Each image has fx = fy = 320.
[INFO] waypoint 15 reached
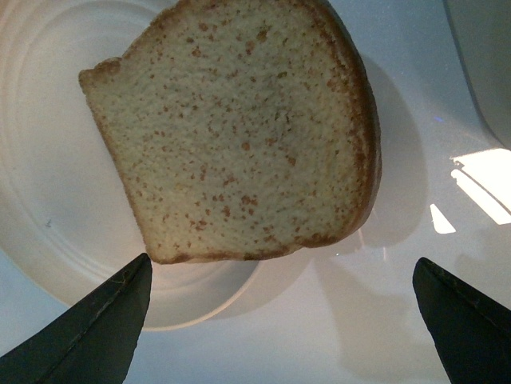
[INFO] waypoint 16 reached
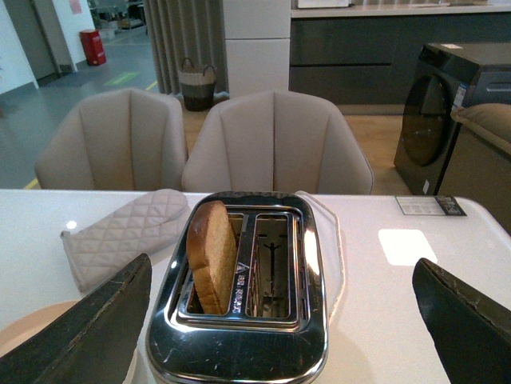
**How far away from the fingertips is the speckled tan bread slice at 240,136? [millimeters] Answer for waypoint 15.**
56

